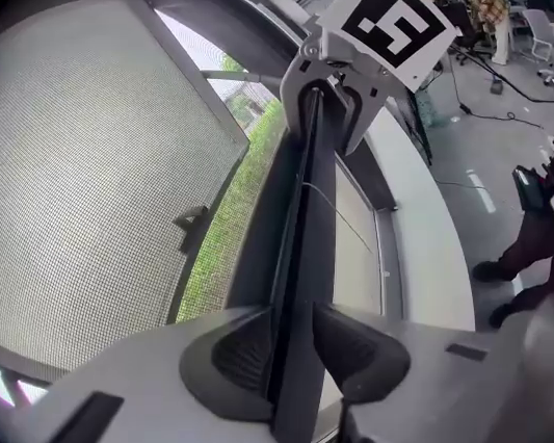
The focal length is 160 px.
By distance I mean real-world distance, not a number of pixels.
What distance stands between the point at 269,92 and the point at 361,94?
1.422 feet

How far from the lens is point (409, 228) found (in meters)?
0.625

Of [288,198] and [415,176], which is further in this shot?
[415,176]

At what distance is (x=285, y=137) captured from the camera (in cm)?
16.0

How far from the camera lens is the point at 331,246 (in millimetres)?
159

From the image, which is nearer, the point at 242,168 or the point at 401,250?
the point at 242,168

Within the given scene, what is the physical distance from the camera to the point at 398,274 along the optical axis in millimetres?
552

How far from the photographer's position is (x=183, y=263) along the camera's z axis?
336mm

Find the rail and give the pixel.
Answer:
(299, 276)

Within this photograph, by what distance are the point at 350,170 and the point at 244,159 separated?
1.429ft

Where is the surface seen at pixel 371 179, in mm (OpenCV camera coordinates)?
(424, -196, 628)

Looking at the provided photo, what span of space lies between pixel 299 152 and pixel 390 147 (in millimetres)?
1223

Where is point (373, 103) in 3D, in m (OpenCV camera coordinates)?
(0.098, -0.127, 0.127)

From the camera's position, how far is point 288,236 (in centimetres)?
12.4

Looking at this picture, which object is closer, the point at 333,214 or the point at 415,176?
the point at 333,214

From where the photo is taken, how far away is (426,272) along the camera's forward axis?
47.9cm

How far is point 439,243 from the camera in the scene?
0.487 meters

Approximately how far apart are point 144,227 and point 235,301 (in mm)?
334
